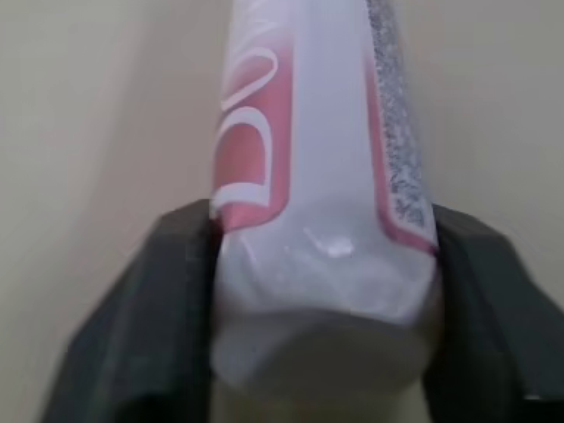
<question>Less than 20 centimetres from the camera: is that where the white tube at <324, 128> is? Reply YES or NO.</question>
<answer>YES</answer>
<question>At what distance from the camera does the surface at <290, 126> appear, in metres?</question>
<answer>0.083 metres</answer>
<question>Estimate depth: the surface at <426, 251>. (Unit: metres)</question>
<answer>0.073 metres</answer>
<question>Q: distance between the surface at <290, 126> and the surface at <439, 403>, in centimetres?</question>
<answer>4.1 centimetres</answer>
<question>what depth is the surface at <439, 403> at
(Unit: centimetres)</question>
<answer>7.3 centimetres</answer>
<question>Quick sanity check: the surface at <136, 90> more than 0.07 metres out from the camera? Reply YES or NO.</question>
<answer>YES</answer>
